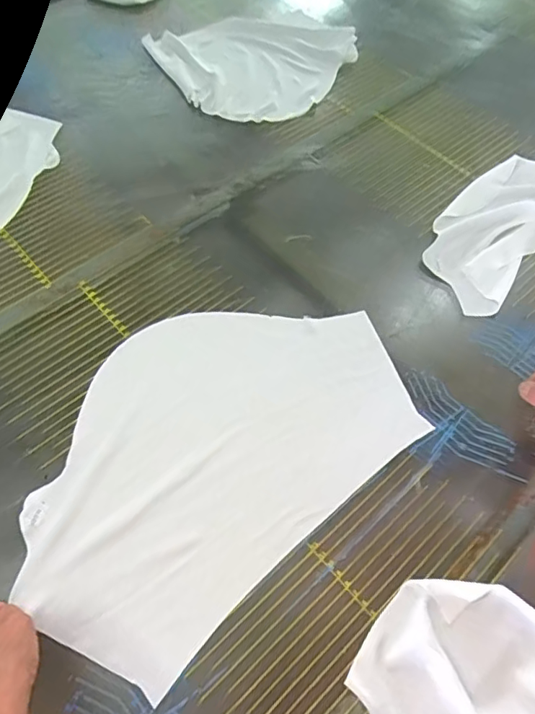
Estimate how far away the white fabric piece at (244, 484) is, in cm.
48.5
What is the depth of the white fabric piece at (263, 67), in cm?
79.4
